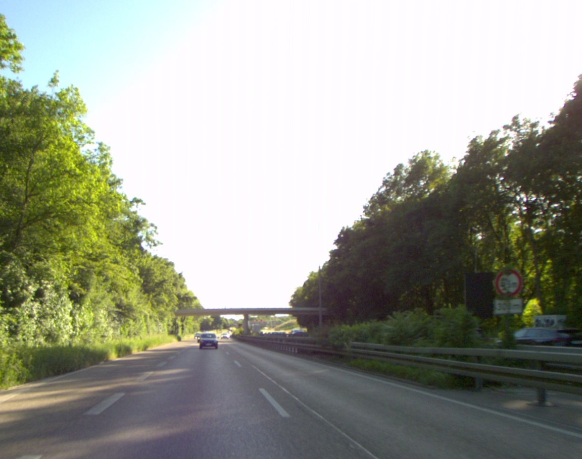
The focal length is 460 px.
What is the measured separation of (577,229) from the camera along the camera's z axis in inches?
1406

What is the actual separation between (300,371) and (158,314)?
4876 centimetres

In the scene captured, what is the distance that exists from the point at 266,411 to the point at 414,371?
5686mm

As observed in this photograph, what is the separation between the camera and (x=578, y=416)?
8.89m

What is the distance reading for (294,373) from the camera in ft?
57.2

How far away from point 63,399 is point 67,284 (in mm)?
14808

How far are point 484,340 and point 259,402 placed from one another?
6.84 m

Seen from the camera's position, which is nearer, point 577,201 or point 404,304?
point 577,201

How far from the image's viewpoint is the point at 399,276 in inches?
1867

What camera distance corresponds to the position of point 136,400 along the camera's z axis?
1033 centimetres

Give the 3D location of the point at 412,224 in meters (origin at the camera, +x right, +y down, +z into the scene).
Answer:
(11.07, -0.04, 47.79)

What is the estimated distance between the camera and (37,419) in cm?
781

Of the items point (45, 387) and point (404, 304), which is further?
point (404, 304)

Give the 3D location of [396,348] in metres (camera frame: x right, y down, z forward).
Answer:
(3.51, 4.09, 16.11)

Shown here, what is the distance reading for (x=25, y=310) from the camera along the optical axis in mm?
20204

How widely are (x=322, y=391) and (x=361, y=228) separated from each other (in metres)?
58.8

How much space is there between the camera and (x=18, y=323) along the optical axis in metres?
19.2

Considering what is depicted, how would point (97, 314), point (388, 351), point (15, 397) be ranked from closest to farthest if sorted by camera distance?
point (15, 397), point (388, 351), point (97, 314)

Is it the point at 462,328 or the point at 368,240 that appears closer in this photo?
the point at 462,328

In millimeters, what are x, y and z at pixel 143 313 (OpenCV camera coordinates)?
(-16185, 8900, 47751)

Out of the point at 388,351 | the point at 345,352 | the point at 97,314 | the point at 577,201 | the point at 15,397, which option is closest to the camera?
the point at 15,397

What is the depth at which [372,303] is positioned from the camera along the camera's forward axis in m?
68.9

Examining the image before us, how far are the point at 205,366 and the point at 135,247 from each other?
25.7 m
